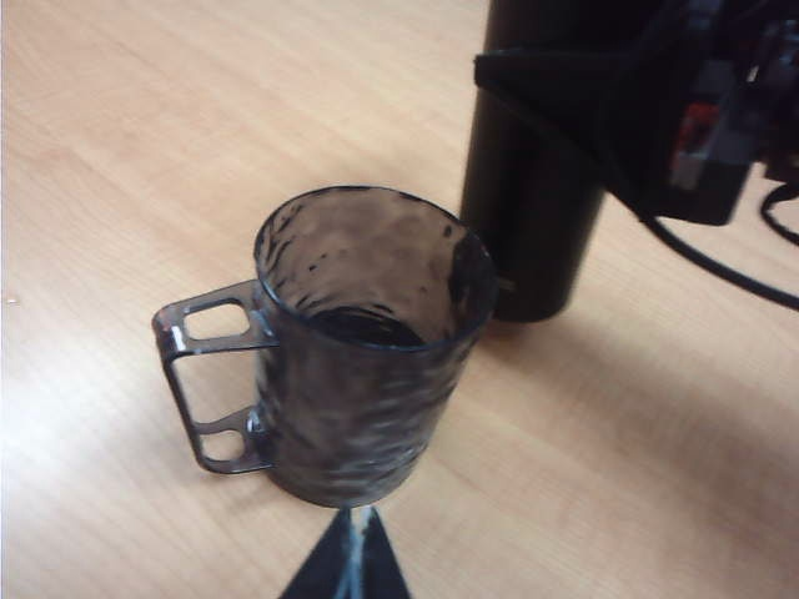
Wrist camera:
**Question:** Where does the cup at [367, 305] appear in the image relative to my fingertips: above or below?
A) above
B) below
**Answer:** A)

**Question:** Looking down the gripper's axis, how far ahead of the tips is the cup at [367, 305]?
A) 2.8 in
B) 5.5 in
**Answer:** B)

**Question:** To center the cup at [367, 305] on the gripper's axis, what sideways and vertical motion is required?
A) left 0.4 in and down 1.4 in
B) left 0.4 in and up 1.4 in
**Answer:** A)

